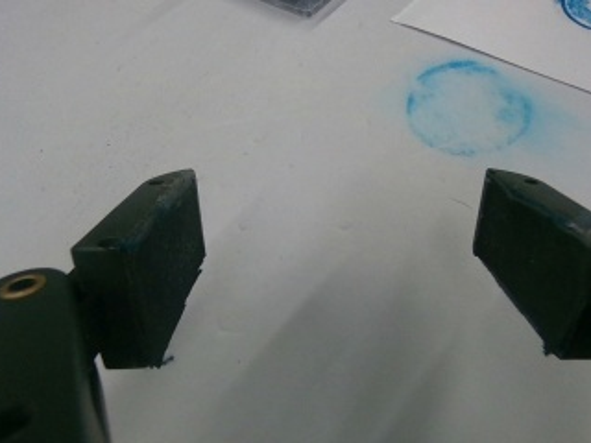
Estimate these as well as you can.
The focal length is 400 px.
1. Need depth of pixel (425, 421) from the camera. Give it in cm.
Estimated at 10.3 cm.
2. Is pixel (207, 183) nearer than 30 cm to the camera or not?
yes
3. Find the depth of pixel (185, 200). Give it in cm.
I'd estimate 9.4 cm.
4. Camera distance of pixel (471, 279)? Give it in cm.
It's 11.8 cm away.
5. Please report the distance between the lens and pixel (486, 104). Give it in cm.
It's about 14.9 cm away.
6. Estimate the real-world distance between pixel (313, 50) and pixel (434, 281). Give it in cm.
I'd say 12.1 cm.
